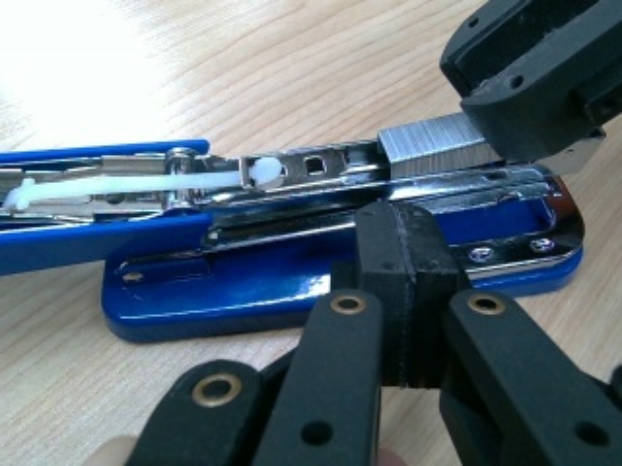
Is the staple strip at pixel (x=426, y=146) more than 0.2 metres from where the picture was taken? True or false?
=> false
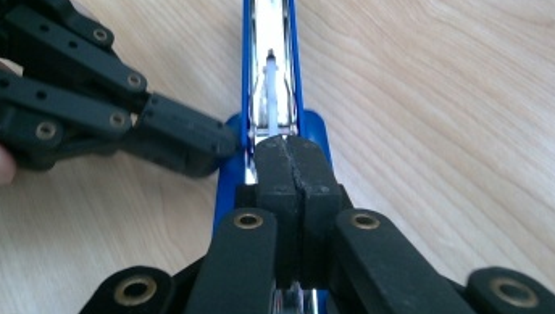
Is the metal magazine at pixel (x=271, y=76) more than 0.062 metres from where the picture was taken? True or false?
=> true
